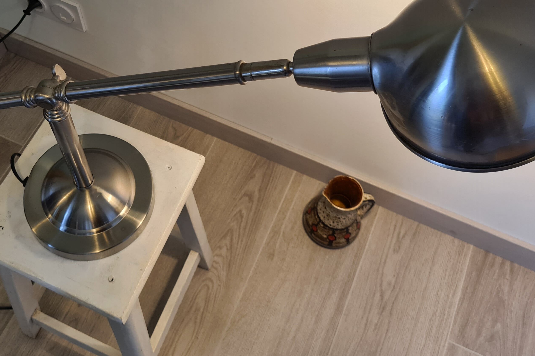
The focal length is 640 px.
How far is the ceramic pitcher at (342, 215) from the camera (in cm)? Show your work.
Endpoints: (361, 185), (311, 239)
True size ≈ 14.9 cm
Apparent size = √((361 - 311)² + (239 - 185)²) = 74 px
Depth = focal length × true size / apparent size = 640 × 14.9 / 74 = 128.9 cm
